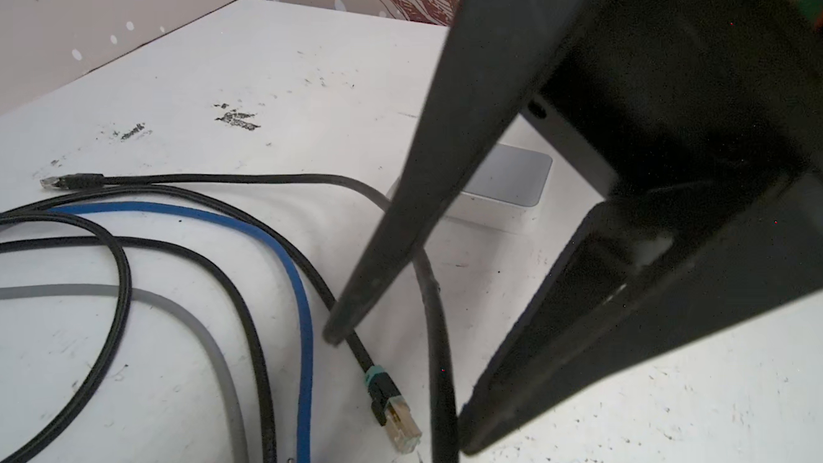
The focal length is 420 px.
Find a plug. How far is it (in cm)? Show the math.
Position in the image: (389, 406)
Opposite edges: (367, 372), (414, 447)
Size in the image = √((414 - 367)² + (447 - 372)²) = 89 px
Physical size ≈ 4.3 cm
Depth = focal length · physical size / size in the image = 420 · 4.3 / 89 = 20.3 cm
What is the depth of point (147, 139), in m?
0.378
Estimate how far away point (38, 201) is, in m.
0.303
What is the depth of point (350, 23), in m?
0.559
